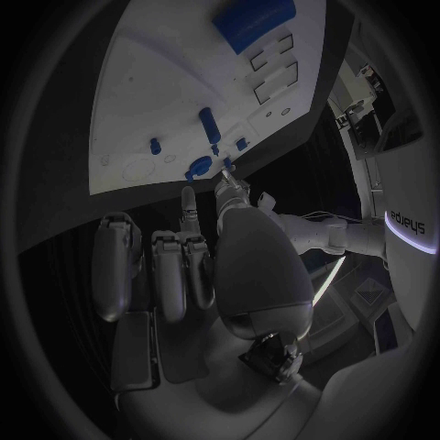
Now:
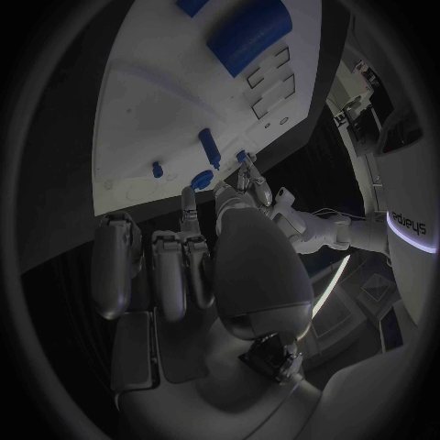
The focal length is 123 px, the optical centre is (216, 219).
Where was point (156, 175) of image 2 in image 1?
[153, 151]
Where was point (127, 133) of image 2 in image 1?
[128, 103]
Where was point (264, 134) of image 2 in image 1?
[265, 123]
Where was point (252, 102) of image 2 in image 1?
[255, 85]
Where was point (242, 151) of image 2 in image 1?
[242, 139]
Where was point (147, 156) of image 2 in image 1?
[146, 132]
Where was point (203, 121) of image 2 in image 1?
[205, 99]
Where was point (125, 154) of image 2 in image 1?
[123, 126]
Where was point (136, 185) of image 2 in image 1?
[133, 164]
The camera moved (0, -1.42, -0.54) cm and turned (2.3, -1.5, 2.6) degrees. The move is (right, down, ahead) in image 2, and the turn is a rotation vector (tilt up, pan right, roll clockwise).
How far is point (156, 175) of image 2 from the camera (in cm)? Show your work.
Match in image 1: (153, 151)
Lens distortion: too large to triangulate
Estimated depth ≈ 15.1 cm
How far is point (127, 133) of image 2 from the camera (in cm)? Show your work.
Match in image 1: (128, 103)
Lens distortion: too large to triangulate
Estimated depth ≈ 8.9 cm
